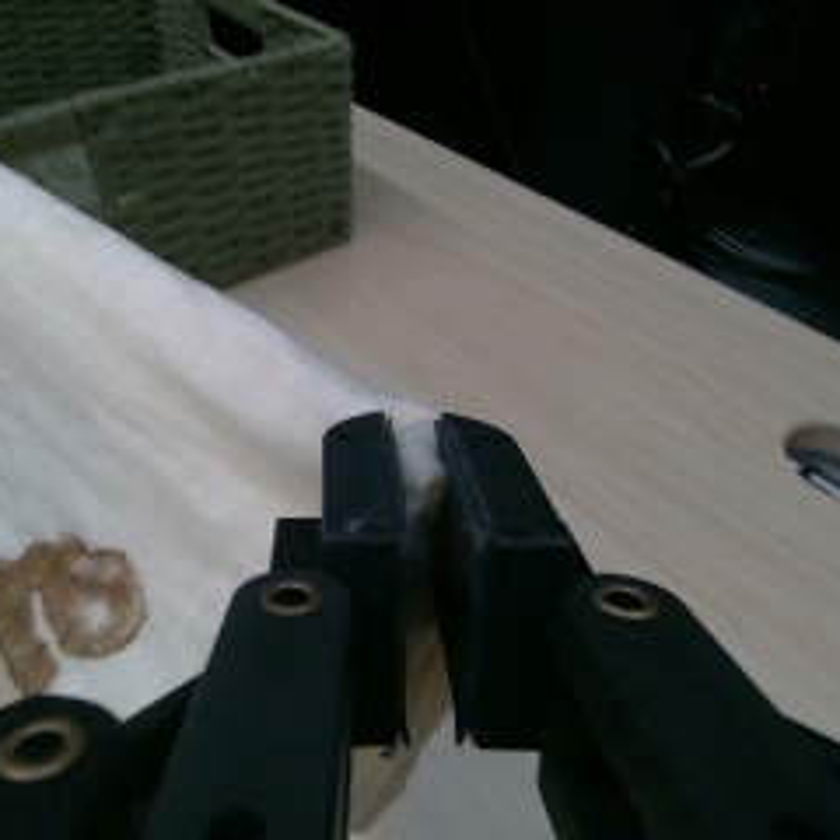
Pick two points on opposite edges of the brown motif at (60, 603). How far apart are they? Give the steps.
True span: about 2.3 cm
Opposite edges: (32, 547), (89, 659)
Apparent span = sqrt((89 - 32)^2 + (659 - 547)^2) = 126 px
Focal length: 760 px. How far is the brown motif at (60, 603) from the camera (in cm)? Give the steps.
Depth = focal length * true span / apparent span = 760 * 2.3 / 126 = 13.9 cm
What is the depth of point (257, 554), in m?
0.11
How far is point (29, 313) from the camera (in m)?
0.13
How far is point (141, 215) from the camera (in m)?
0.38
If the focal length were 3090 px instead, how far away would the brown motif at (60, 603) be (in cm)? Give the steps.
Depth = focal length * true span / apparent span = 3090 * 2.3 / 126 = 56.4 cm
